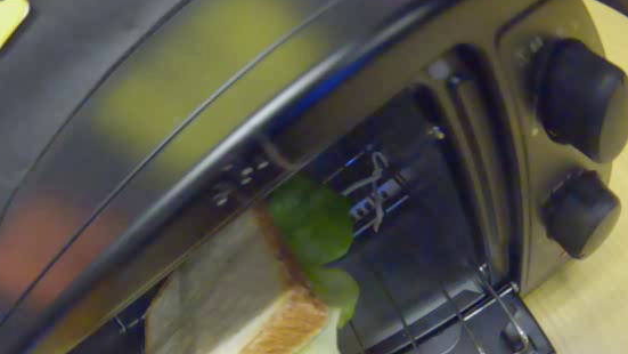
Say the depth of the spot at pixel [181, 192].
Estimated at 0.071 m.

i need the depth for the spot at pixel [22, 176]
The camera is 0.426 m from the spot at pixel [22, 176].

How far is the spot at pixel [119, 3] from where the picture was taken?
I'd say 0.409 m.

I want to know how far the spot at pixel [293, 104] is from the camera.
Close to 0.070 m.

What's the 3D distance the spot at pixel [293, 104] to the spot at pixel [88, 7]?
~0.506 m

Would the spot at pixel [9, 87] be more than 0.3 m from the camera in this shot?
Yes.

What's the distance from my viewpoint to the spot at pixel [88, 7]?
I'd say 0.393 m.

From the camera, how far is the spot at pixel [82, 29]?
That's 0.402 m.

